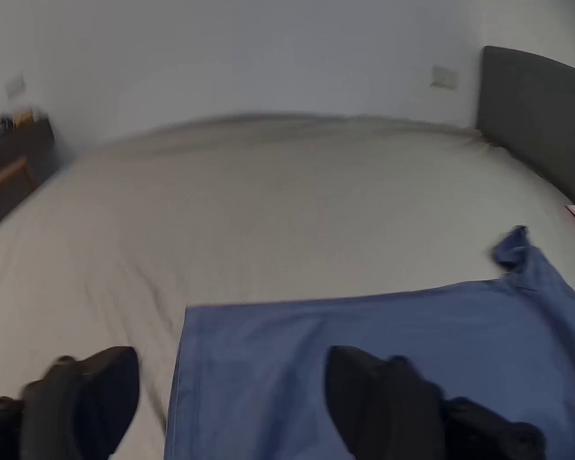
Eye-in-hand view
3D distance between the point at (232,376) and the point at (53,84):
57.1 inches
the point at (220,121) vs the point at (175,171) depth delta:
16.1 inches
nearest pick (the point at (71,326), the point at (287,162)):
the point at (71,326)
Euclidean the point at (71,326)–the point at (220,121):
38.3 inches
